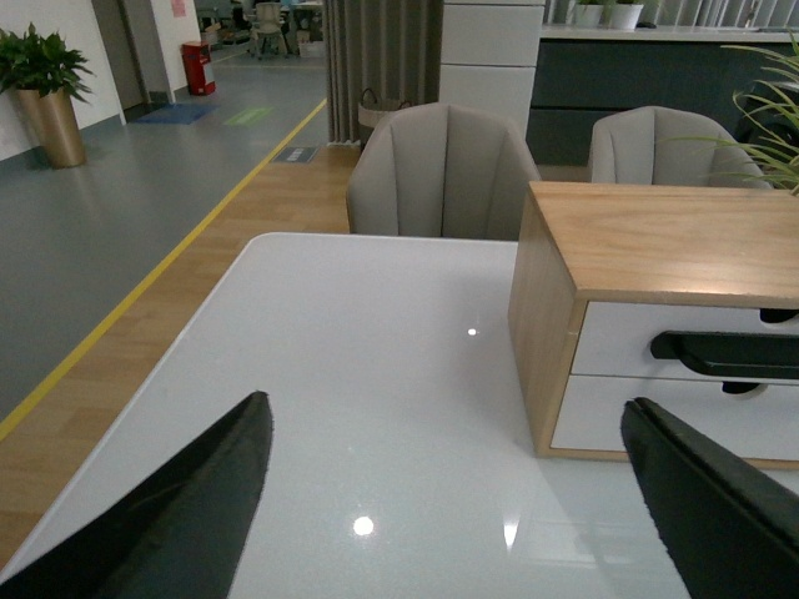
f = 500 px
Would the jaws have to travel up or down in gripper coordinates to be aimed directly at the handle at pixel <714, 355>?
The gripper should go down.
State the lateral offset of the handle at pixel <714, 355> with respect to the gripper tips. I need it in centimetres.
25.4 cm right.
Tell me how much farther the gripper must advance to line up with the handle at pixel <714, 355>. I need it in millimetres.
Roughly 258 mm ahead of the tips.
